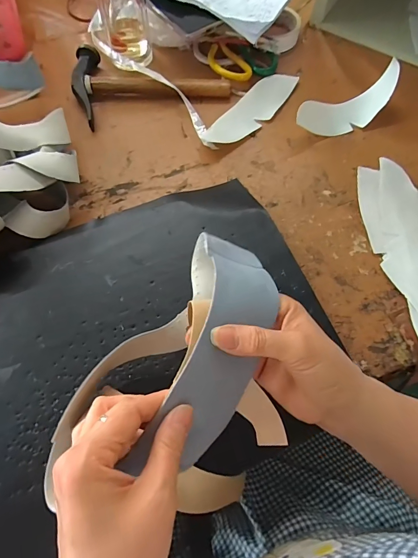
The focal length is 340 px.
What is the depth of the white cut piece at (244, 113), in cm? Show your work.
Edges: (217, 143), (290, 75)
True span ≈ 15.3 cm
Span in pixels = √((290 − 217)² + (143 − 75)²) = 100 px
Depth = focal length × true span ÷ span in pixels = 340 × 15.3 ÷ 100 = 52.0 cm
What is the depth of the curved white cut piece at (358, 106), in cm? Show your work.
Edges: (296, 123), (399, 71)
True span ≈ 17.0 cm
Span in pixels = √((399 − 296)² + (123 − 71)²) = 115 px
Depth = focal length × true span ÷ span in pixels = 340 × 17.0 ÷ 115 = 50.3 cm
